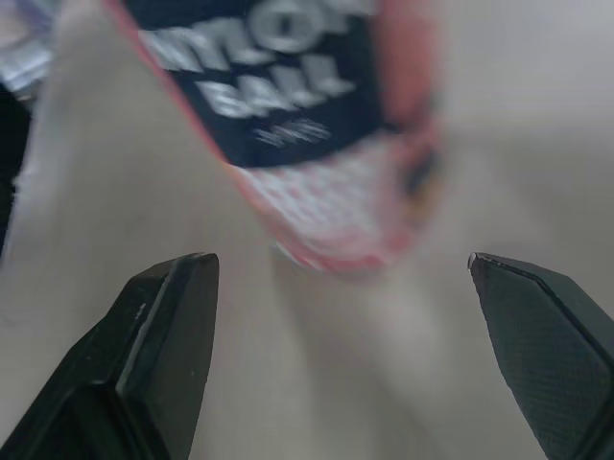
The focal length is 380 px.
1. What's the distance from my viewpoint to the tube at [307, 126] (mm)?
About 70 mm
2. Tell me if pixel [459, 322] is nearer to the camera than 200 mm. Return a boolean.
True
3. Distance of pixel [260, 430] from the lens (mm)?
About 93 mm
